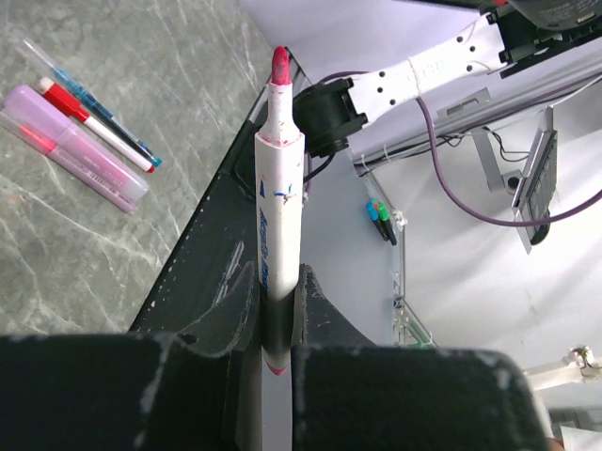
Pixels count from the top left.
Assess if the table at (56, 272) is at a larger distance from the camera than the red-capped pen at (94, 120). No.
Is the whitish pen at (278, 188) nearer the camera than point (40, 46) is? Yes.
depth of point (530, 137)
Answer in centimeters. About 73 cm.
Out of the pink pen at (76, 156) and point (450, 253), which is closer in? The pink pen at (76, 156).
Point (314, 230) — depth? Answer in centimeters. About 60 cm.
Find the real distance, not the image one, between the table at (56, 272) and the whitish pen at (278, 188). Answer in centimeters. About 25 cm.
